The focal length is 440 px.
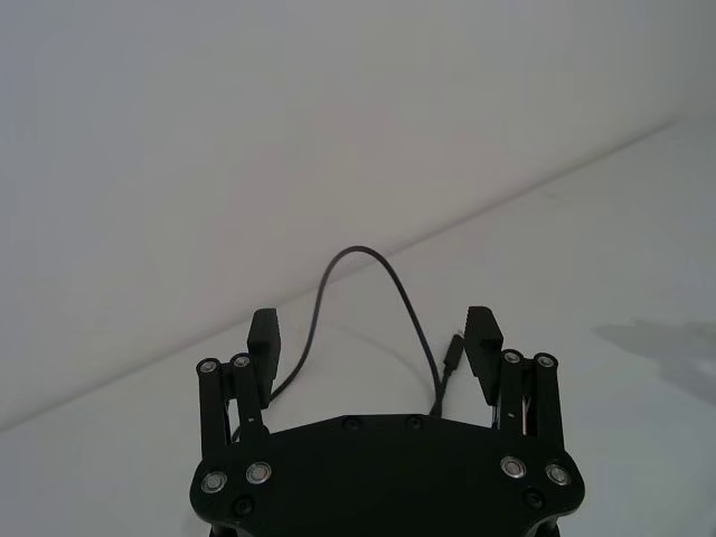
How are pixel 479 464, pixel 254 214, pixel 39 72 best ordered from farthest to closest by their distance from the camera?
pixel 254 214 → pixel 39 72 → pixel 479 464

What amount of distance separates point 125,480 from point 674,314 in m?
0.456

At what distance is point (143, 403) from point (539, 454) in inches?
14.93

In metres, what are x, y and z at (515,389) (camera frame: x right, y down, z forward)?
(0.050, 0.038, 0.139)

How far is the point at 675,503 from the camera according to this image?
241 mm

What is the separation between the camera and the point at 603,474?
0.855 ft

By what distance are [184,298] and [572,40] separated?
21.48 inches

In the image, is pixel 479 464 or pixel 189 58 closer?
pixel 479 464

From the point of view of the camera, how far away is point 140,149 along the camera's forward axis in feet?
1.176

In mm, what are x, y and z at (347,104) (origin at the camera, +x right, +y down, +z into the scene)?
(-10, -168, 445)

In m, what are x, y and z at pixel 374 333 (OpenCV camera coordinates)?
(0.016, 0.058, 0.404)

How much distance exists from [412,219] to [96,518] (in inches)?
16.48

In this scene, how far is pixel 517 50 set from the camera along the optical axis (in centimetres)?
52.7

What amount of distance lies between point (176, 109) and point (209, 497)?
1.127 ft

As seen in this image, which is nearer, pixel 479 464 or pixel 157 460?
pixel 479 464

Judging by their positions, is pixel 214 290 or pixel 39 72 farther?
pixel 214 290

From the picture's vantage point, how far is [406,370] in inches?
14.21

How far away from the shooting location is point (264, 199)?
0.427 m

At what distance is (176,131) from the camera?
0.369m

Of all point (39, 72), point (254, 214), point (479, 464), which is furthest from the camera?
point (254, 214)

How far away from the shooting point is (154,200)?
377 millimetres

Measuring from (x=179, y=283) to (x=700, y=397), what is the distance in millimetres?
424

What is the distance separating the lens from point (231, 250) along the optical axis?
16.80 inches
